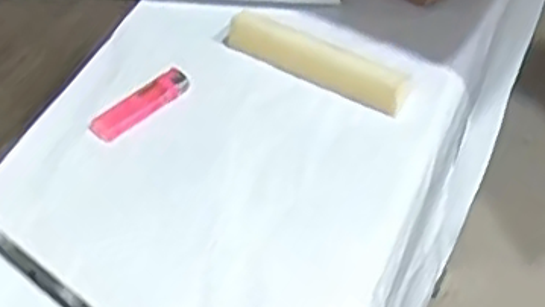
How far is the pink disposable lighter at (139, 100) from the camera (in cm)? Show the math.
Endpoints: (94, 136), (185, 75)
True size ≈ 8.0 cm
Apparent size = √((185 − 94)² + (136 − 75)²) = 110 px
Focal length ≈ 870 px
Distance from the camera = focal length × true size / apparent size = 870 × 8.0 / 110 = 63.3 cm
